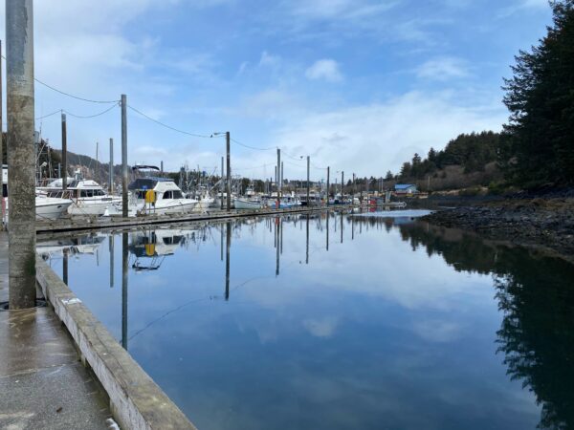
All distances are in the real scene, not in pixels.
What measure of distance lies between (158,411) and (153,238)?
811 inches

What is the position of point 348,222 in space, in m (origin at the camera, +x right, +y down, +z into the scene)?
(5.86, 0.68, 43.03)

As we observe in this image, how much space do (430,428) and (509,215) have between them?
1395 inches

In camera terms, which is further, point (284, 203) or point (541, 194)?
point (284, 203)

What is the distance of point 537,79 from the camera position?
4722 centimetres

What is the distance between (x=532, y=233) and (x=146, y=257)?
20.7 meters

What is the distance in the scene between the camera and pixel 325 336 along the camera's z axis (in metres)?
7.68

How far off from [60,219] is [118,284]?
17076 mm

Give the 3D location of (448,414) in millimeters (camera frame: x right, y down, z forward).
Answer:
(1796, 2222, 5047)

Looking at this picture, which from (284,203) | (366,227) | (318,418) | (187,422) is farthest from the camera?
(284,203)

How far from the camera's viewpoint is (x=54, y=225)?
917 inches

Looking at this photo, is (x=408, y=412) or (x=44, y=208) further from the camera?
(x=44, y=208)

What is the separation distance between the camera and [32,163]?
616cm

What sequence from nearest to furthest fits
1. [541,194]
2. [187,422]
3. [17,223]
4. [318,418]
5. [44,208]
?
[187,422] < [318,418] < [17,223] < [44,208] < [541,194]

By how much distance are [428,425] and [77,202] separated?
1343 inches

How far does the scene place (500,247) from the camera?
2103 cm

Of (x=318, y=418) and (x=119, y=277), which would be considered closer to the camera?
(x=318, y=418)

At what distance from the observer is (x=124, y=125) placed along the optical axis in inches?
1114

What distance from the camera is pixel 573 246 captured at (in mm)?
19688

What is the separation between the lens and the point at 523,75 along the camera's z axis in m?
50.0

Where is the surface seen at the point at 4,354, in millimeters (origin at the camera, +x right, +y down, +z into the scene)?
(-3059, 1506, 4902)

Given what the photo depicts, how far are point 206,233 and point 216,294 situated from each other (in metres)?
16.1

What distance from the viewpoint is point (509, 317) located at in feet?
29.6
